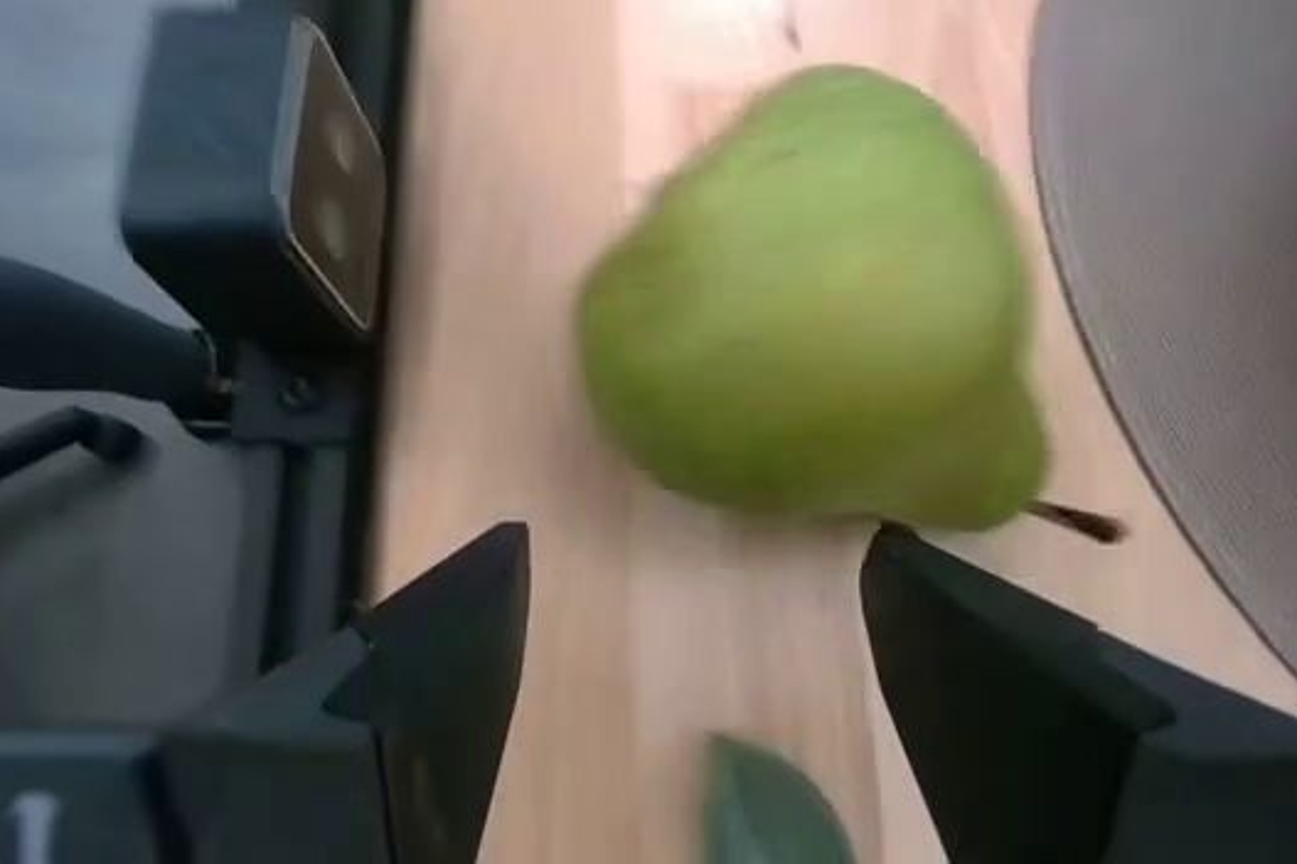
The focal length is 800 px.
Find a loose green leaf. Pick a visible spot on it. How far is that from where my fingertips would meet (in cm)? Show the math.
Where the fingertips would meet: pixel (706, 554), depth ≈ 10.9 cm
Loose green leaf: pixel (774, 803), depth ≈ 14.2 cm
Ahead = object depth − fingertip depth = 14.2 − 10.9 = 3.3 cm
Right of the fingertips ≈ 1.5 cm
Down from the fingertips ≈ 5.1 cm
Distance = √(ahead² + right² + down²) = √(3.3² + 1.5² + 5.1²) = 6.3 cm
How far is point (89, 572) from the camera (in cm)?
79.8
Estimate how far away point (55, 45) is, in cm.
97.1
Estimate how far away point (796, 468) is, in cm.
11.9
